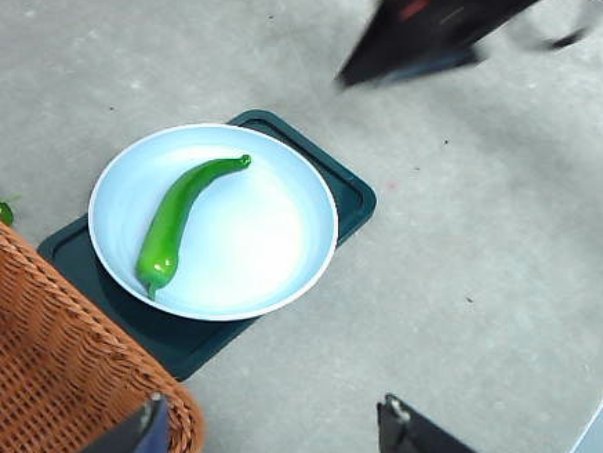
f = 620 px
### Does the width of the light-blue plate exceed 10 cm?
Yes.

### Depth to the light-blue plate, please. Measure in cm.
53.1

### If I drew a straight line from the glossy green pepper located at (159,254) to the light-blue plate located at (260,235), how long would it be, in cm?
9.7

